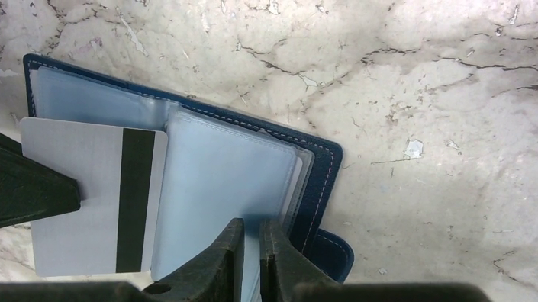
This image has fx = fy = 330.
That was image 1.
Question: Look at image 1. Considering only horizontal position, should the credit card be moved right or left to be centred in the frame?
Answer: right

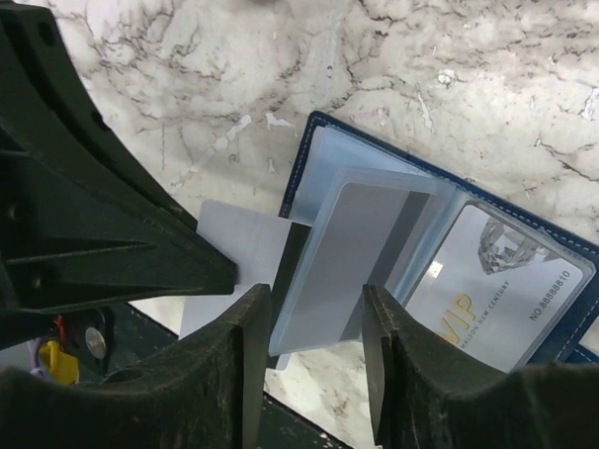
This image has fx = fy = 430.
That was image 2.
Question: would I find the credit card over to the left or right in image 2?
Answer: right

